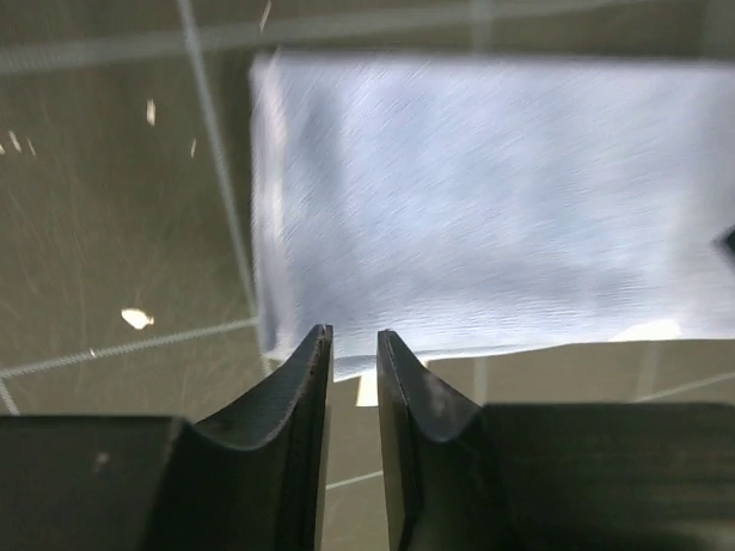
### Can you tell how far the spot at column 251, row 344 is from the camera, in metres?
~0.206 meters

### From the camera's point of view, is the spot at column 332, row 533 or the spot at column 466, row 336 farther away?
the spot at column 332, row 533

### Let me know the depth of the spot at column 461, row 380. [metres]
~0.244 meters

### Distance between the spot at column 274, row 310 and the spot at column 722, row 232 please
[metres]
~0.224 meters

### Depth to the spot at column 722, row 232, please. [metres]
~0.235 meters

